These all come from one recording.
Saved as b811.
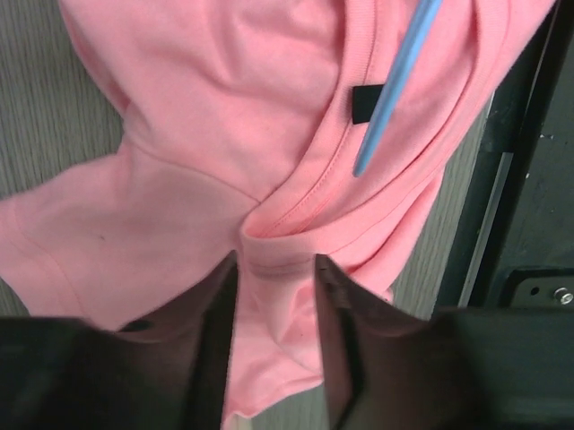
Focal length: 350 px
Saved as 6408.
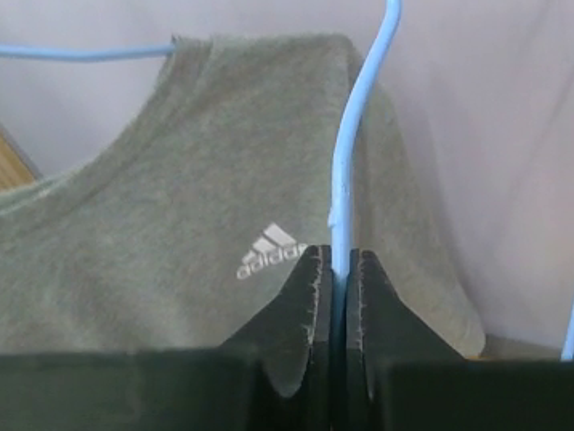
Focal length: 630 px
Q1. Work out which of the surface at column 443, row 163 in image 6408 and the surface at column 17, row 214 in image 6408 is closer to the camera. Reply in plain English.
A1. The surface at column 17, row 214 in image 6408 is nearer the lens.

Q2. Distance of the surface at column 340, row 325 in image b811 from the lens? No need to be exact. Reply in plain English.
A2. It's about 0.08 meters away.

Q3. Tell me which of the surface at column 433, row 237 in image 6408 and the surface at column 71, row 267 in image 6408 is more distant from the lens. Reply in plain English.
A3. It would be the surface at column 433, row 237 in image 6408.

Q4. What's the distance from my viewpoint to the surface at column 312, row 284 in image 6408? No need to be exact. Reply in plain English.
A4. Around 0.12 meters.

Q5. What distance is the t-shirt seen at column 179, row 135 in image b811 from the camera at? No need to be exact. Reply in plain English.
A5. I'd say 0.14 meters.

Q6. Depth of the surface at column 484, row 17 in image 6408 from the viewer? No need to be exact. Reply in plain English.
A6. Roughly 0.36 meters from the viewpoint.

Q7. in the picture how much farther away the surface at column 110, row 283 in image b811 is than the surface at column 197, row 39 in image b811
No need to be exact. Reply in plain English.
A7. Roughly 0.04 meters farther from the camera.

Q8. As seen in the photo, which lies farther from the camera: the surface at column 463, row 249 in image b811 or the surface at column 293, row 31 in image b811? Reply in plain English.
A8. The surface at column 463, row 249 in image b811, it's more distant.

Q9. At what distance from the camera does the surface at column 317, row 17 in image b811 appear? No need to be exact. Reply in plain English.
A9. The camera is 0.14 meters from the surface at column 317, row 17 in image b811.

